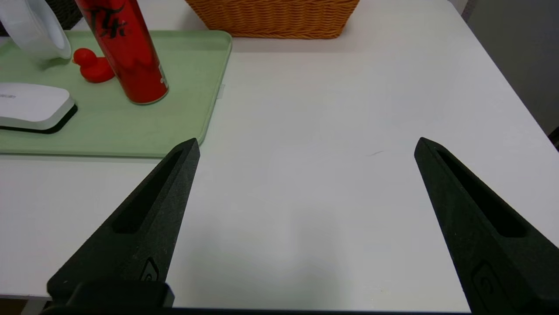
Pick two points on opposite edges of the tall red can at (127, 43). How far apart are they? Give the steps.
Real size ~ 5.5 cm
Endpoints: (105, 56), (148, 32)
Size in pixels = sqrt((148 - 105)**2 + (56 - 32)**2) = 49 px
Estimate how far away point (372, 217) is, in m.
0.27
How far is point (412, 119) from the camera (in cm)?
34.9
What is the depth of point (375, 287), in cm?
23.0
